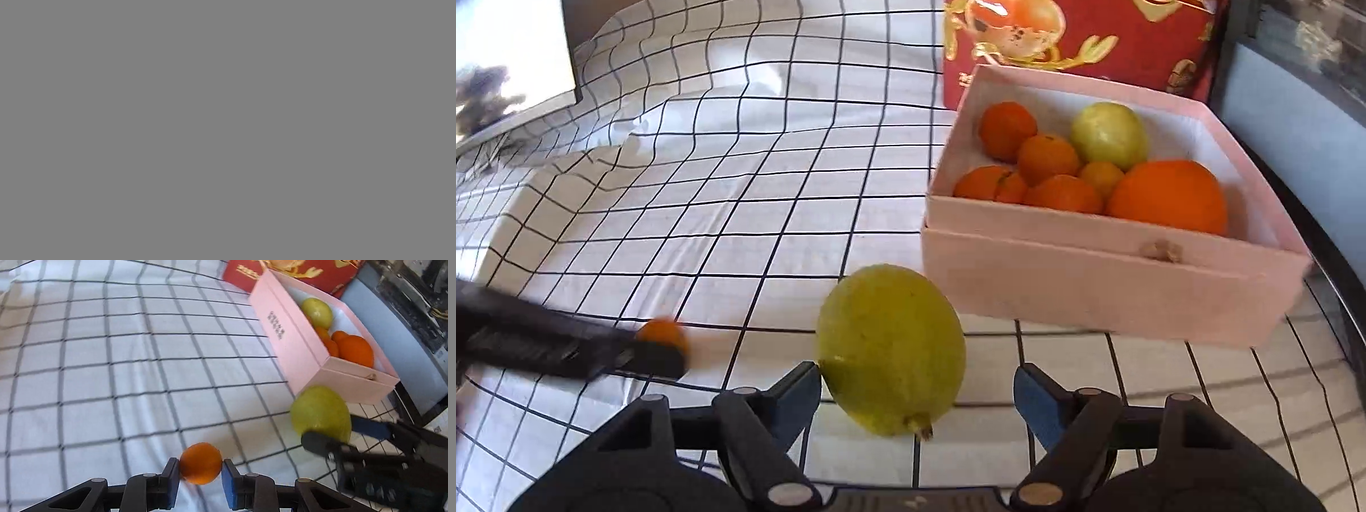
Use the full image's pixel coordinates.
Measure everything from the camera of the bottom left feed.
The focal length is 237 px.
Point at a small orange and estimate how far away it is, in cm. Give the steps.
Location: (200, 463)
Edges: (201, 442), (201, 485)
Size in the image = 485 - 442 = 43 px
Actual size: about 2.7 cm
Distance from the camera = focal length * actual size / size in the image = 237 * 2.7 / 43 = 14.9 cm
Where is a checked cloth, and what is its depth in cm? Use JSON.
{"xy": [88, 364], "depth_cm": 20.0}
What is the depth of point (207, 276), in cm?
35.9
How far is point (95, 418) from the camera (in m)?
0.17
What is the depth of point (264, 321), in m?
0.31
